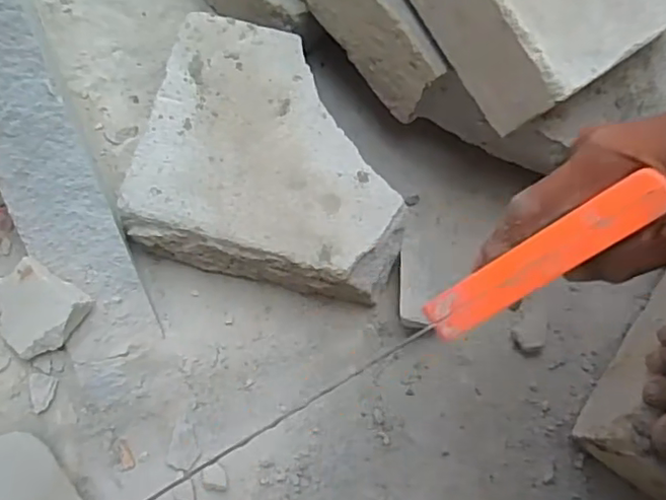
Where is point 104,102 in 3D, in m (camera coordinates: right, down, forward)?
(-0.219, -0.141, 0.560)

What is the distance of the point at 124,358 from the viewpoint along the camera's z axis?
1.541 feet

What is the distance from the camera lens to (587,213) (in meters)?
0.28

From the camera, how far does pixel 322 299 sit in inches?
20.95

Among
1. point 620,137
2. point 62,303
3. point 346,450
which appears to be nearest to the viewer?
point 620,137

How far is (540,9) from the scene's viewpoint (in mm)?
406

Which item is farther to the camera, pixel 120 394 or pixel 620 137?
pixel 120 394

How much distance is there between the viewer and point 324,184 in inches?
19.05

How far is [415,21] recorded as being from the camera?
468mm

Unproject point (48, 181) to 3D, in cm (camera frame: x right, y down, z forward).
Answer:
(-22.7, -5.5, 46.0)

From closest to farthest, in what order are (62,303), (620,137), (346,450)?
(620,137)
(62,303)
(346,450)

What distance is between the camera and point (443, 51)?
1.532 feet

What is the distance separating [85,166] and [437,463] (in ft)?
1.22

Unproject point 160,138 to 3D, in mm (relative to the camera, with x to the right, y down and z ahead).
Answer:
(-141, -90, 478)

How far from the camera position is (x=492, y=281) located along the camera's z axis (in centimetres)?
29.9

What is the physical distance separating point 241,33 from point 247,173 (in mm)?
134

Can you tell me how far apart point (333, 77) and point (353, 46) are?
8.7cm

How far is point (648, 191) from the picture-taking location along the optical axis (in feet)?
0.91

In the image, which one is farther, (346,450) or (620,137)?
(346,450)

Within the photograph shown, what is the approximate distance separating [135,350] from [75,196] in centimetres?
13.3

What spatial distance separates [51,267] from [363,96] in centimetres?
33.6
